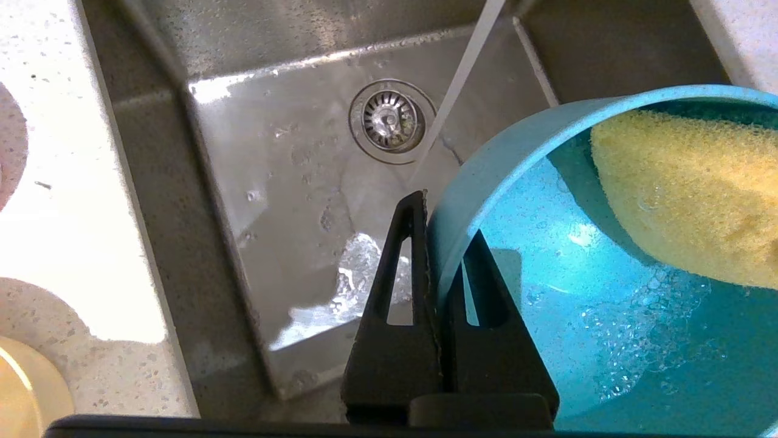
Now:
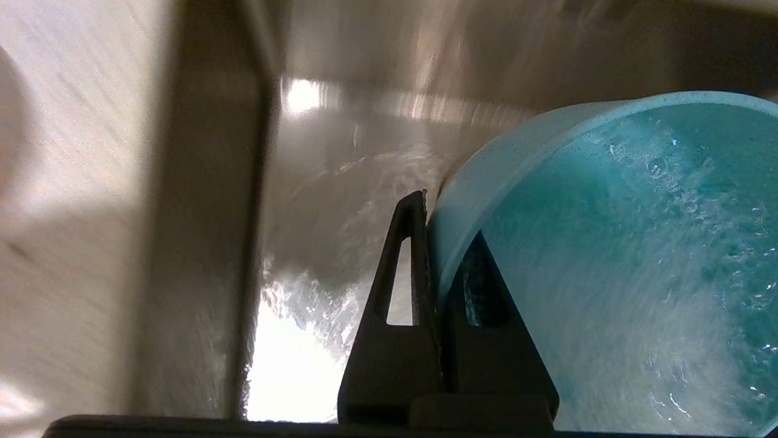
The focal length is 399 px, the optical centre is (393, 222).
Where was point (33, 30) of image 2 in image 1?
out of view
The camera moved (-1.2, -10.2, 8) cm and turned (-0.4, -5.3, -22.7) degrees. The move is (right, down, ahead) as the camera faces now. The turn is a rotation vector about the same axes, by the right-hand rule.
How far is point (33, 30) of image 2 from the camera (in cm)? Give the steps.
In image 1: out of view, so can't triangulate
Depth: about 16.1 cm
